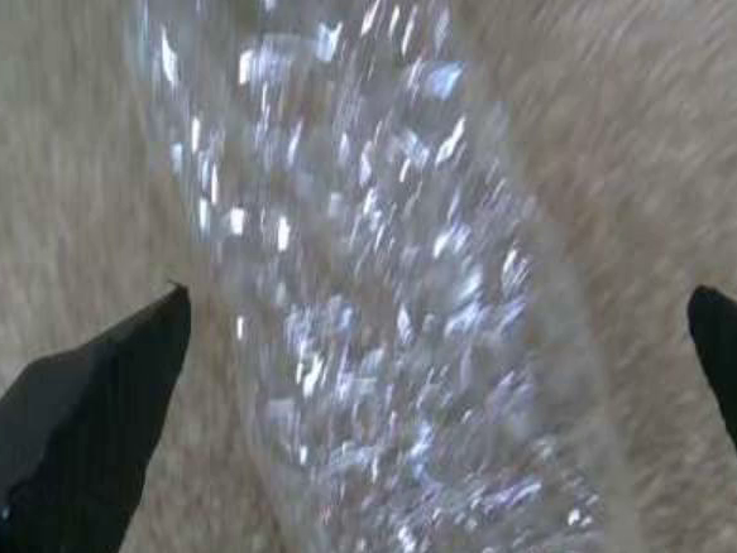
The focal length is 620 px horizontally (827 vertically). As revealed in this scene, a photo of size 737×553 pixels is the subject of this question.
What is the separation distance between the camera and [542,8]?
0.183 metres

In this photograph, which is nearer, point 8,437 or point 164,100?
point 8,437

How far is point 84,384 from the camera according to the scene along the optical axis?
89 millimetres

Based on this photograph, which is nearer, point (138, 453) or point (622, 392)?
point (138, 453)

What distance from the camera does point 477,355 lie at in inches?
6.83

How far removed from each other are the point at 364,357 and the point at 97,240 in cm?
7.9

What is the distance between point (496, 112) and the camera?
180mm

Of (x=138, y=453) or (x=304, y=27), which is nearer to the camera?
(x=138, y=453)

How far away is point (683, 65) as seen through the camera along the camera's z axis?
0.182 metres

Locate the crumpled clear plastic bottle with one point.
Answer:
(381, 388)

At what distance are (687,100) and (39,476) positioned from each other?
0.181 meters

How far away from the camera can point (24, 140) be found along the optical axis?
0.580 ft

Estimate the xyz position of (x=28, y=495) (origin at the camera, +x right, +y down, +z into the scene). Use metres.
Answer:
(-0.041, 0.020, 0.074)

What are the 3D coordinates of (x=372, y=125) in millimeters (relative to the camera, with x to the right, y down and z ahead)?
(1, -33, 179)

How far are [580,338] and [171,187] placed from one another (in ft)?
0.398

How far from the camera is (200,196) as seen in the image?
176 millimetres

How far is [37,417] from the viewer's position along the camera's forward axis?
0.084 meters

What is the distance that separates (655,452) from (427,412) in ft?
0.218
